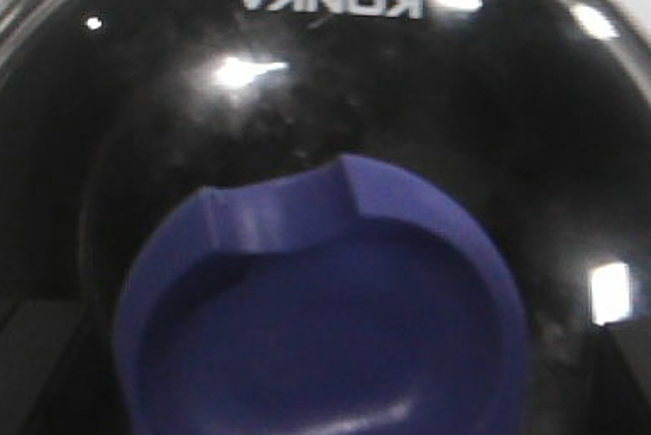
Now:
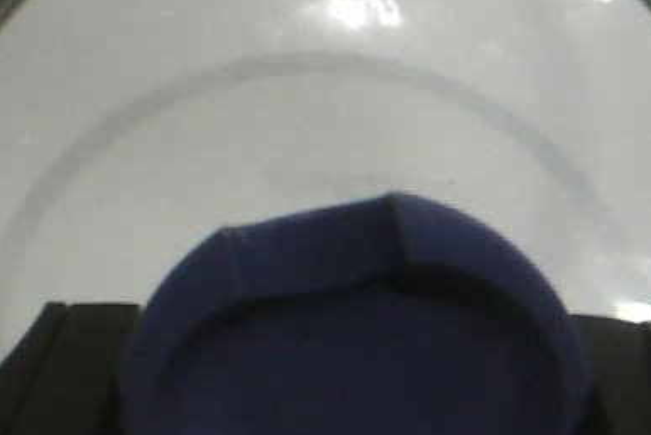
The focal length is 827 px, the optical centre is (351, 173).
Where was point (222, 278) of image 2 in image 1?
on the gripper
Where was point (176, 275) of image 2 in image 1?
on the gripper
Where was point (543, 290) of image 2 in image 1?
on the gripper
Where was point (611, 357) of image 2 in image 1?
on the gripper
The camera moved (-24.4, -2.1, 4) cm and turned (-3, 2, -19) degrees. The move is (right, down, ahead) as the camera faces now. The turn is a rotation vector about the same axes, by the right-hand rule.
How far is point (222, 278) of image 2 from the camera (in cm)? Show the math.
In image 1: it moves with the camera, so can't triangulate
Depth ≈ 8.2 cm
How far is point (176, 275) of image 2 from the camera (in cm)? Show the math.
In image 1: it moves with the camera, so can't triangulate
Depth ≈ 8.5 cm
